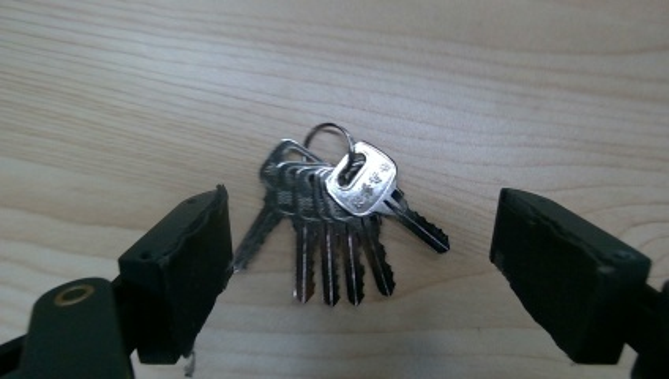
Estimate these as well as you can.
**Question:** Please tell me the depth of the surface at x=298, y=168 as seen from the camera. Use cm. Return JSON.
**Answer:** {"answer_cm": 12.8}

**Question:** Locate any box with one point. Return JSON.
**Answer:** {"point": null}

**Question:** Do you have the keys in sight? Return JSON.
**Answer:** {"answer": true}

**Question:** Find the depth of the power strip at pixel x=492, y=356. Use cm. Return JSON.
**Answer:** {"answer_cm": null}

**Question:** At what distance from the camera does the surface at x=589, y=68 appear, in cm? Return JSON.
**Answer:** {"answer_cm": 12.7}

